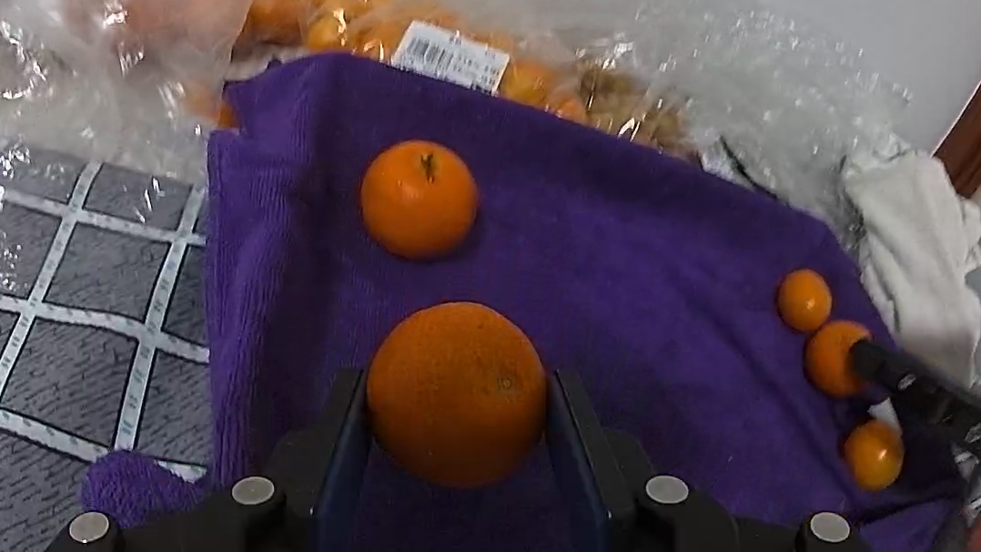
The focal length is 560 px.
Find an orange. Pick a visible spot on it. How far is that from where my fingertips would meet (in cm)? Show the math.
Where the fingertips would meet: at (457, 387), depth ~ 13.1 cm
Orange: at (454, 383), depth ~ 10.6 cm
Forward = object depth - fingertip depth = 10.6 - 13.1 = -2.5 cm
Right of the fingertips ~ -0.1 cm
Down from the fingertips ~ -0.7 cm
Distance = sqrt(forward**2 + right**2 + down**2) = sqrt((-2.5)**2 + (-0.1)**2 + (-0.7)**2) = 2.6 cm
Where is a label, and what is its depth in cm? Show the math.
Location: (429, 51)
Edges: (401, 41), (503, 75)
Span in the image = sqrt((503 - 401)**2 + (75 - 41)**2) = 108 px
Real span ~ 5.7 cm
Distance = focal length * real span / span in the image = 560 * 5.7 / 108 = 29.6 cm
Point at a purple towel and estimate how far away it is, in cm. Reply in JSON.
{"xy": [641, 269], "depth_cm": 25.6}
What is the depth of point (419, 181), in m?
0.189
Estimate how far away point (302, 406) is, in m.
0.141
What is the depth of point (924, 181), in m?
0.332
